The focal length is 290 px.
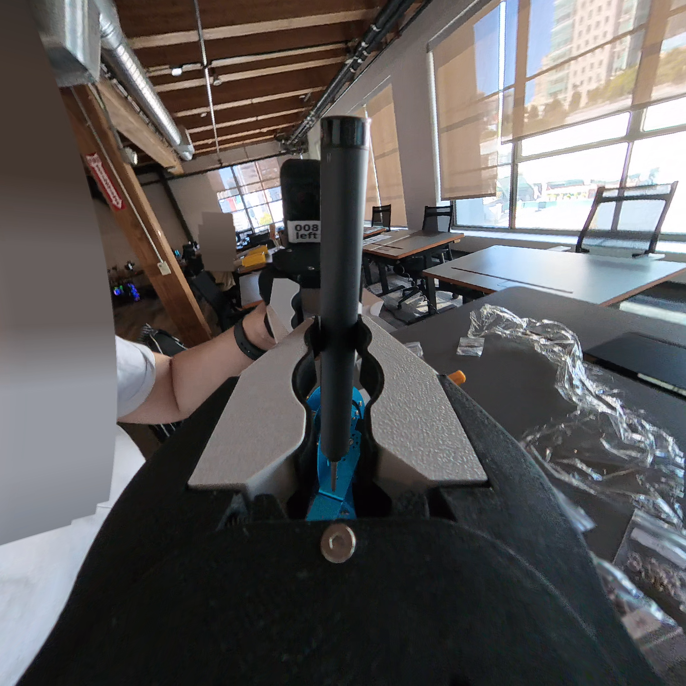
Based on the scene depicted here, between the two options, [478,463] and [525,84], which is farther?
[525,84]

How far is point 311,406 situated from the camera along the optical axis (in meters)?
0.299

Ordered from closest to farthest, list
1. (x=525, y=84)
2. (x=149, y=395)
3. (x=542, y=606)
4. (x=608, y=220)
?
1. (x=542, y=606)
2. (x=149, y=395)
3. (x=608, y=220)
4. (x=525, y=84)

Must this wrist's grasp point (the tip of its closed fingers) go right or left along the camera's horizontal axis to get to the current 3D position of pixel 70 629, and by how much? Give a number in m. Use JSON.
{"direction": "left", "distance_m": 0.040}

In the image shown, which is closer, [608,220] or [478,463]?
[478,463]

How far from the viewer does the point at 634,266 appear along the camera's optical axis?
1.574 meters

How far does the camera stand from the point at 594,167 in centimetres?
293.5

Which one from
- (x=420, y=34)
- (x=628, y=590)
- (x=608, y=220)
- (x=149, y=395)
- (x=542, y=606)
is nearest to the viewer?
(x=542, y=606)

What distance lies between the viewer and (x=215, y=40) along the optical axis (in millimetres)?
3604

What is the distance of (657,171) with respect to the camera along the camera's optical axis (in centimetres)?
252.9

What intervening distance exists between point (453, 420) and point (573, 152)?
4.330 meters

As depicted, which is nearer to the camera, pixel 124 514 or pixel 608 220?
pixel 124 514

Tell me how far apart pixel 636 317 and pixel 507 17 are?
174.53 inches

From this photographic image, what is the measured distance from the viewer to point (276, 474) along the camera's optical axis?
0.220 feet

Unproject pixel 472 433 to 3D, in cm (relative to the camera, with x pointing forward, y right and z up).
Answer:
(7.5, 3.4, -2.3)

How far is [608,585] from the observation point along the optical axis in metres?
0.210

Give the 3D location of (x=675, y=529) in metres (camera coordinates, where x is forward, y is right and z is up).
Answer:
(0.230, 0.266, -0.149)

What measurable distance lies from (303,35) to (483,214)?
3487 millimetres

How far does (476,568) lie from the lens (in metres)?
0.047

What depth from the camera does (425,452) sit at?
0.070 meters

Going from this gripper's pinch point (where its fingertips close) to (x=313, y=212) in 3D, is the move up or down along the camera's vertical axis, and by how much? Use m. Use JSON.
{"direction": "up", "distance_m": 0.112}

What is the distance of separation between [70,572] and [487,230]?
518.4 centimetres

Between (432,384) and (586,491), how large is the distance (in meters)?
0.298

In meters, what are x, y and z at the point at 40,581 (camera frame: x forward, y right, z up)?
(0.191, -0.201, -0.159)

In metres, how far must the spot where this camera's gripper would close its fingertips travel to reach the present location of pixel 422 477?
0.100

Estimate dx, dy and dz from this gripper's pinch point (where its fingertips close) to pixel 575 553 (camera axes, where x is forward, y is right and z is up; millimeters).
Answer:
(-101, 44, -51)

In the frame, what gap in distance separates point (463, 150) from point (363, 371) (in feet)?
16.817
